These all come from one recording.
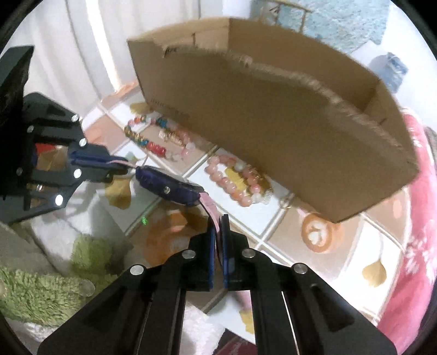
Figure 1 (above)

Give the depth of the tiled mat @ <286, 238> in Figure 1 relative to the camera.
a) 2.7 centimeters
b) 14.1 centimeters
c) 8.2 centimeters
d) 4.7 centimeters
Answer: b
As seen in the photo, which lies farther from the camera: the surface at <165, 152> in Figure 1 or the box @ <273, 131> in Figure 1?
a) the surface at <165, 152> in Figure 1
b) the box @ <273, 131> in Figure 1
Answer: a
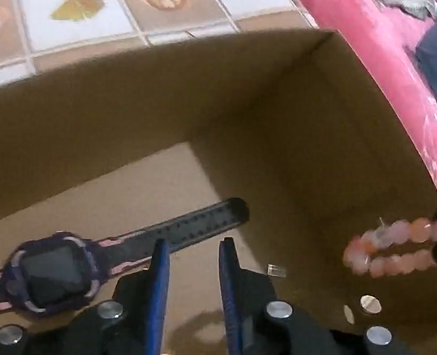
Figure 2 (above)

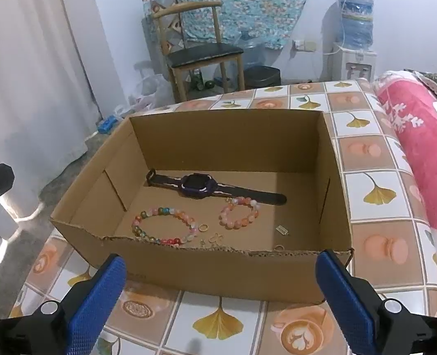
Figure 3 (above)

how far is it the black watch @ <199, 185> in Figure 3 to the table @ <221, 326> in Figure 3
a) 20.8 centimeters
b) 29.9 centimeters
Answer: a
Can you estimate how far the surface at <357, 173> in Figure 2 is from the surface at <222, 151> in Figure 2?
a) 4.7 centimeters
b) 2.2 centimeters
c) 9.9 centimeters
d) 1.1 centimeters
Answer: c
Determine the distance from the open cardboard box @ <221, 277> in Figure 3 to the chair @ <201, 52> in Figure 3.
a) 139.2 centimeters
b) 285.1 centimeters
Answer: a
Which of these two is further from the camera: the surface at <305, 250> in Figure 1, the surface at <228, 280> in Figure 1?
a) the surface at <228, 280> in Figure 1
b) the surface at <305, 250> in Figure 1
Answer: b
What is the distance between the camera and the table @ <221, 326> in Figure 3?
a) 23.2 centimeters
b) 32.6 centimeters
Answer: a
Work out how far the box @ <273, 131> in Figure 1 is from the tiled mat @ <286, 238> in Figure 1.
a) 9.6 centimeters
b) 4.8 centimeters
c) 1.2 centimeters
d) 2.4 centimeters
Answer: a
